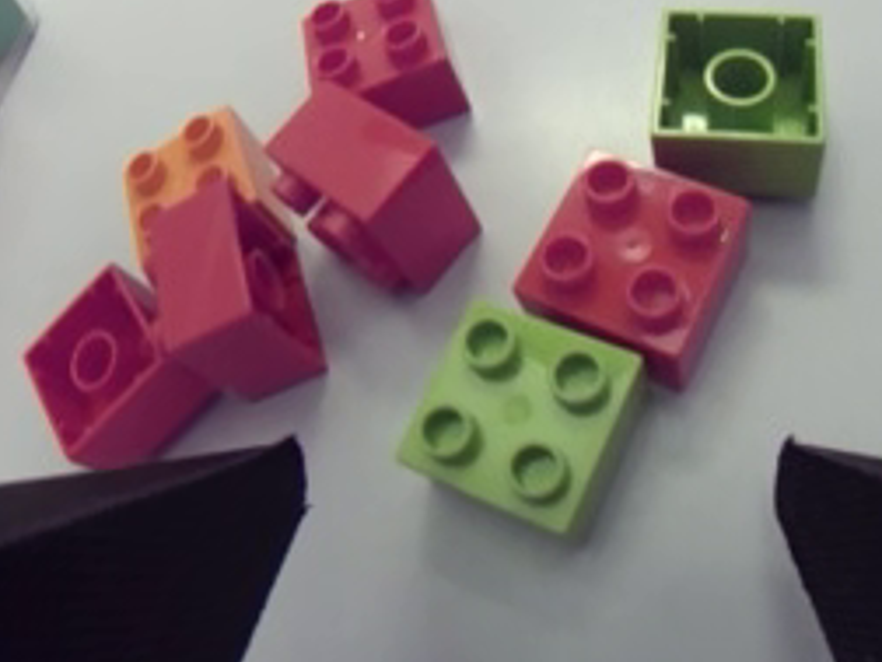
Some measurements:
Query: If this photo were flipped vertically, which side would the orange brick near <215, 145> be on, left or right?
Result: Left.
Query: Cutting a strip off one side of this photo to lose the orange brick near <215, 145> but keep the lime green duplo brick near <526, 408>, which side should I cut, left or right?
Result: Left.
